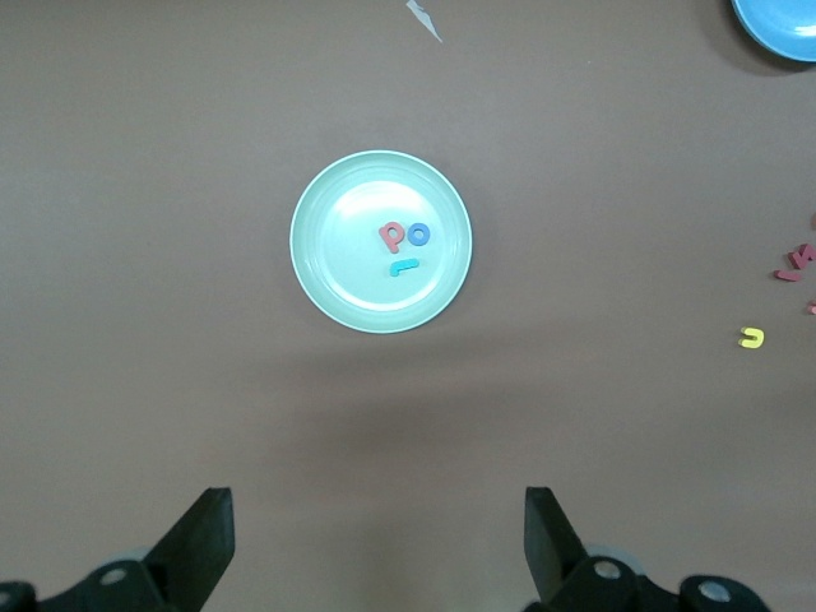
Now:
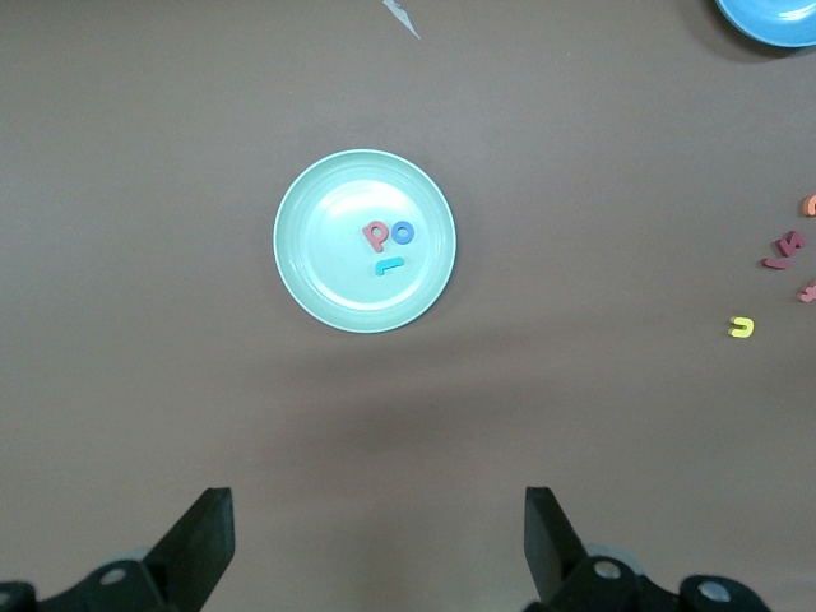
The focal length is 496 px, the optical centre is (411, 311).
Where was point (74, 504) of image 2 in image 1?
[80, 496]
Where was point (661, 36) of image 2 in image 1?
[680, 47]
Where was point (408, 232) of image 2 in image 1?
[424, 234]
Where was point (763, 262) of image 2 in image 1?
[775, 273]
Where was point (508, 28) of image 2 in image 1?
[529, 34]
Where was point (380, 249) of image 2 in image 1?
[396, 250]
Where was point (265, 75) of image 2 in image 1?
[287, 74]
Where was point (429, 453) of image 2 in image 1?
[437, 455]
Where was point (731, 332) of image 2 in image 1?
[741, 342]
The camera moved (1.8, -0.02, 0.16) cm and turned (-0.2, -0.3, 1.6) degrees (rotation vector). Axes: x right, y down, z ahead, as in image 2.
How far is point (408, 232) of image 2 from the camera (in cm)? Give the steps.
In image 1: (424, 234)
Lens distortion: small
Without the rotation = (424, 234) rotated by (0.2, 0.3, -1.6) degrees = (424, 232)
Disparity in x = 424 − 408 = 16 px
Pixels from centre = 424 − 411 = 13 px
Depth = (focal length × move right − pixels from centre × move ahead) ÷ disparity = (496 × 1.8 − 13 × 0.16) ÷ 16 = (892.8 − 2.08) ÷ 16 = 890.72 ÷ 16 = 55.7 cm
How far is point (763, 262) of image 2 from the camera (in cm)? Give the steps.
In image 1: (775, 273)
Lens distortion: small
Without the rotation = (775, 273) rotated by (0.2, 0.3, -1.6) degrees = (778, 261)
Disparity in x = 778 − 763 = 15 px
Pixels from centre = 778 − 411 = 367 px
Depth = (focal length × move right − pixels from centre × move ahead) ÷ disparity = (496 × 1.8 − 367 × 0.16) ÷ 15 = (892.8 − 58.72) ÷ 15 = 834.08 ÷ 15 = 55.6 cm
